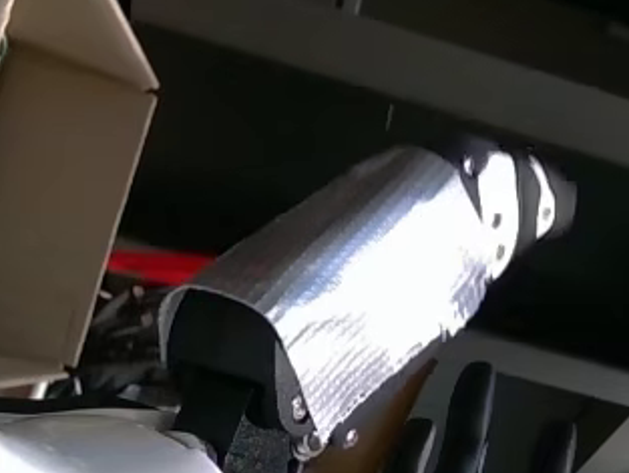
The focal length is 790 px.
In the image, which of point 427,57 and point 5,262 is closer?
point 5,262

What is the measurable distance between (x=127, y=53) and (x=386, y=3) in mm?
2105

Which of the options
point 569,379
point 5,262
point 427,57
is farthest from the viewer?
point 569,379

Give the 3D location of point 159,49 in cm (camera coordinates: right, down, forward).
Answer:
(-44.3, -53.9, 243.4)

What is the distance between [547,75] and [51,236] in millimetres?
1942

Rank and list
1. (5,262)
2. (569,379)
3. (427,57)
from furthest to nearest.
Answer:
(569,379) → (427,57) → (5,262)

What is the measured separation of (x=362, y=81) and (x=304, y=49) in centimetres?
18.5

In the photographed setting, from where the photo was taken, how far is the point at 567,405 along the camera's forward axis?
11.615 feet

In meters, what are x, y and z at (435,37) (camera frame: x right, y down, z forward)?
(0.366, -0.595, 2.413)

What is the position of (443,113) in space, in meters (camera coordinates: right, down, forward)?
(0.386, -0.363, 2.369)

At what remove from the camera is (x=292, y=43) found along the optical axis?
2302 mm

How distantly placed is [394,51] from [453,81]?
0.186 m

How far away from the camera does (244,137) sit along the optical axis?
8.664 feet

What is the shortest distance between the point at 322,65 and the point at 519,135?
61.3 cm

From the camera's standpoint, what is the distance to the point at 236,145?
2664mm

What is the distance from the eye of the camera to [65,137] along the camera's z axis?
0.517 m

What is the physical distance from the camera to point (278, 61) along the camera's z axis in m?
2.342

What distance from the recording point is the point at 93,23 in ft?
1.441

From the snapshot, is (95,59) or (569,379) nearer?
(95,59)

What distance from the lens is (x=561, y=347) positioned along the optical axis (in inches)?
122.11

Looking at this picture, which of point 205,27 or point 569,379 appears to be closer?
point 205,27

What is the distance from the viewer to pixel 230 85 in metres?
2.496

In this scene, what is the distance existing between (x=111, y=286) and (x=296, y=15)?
112.1 cm
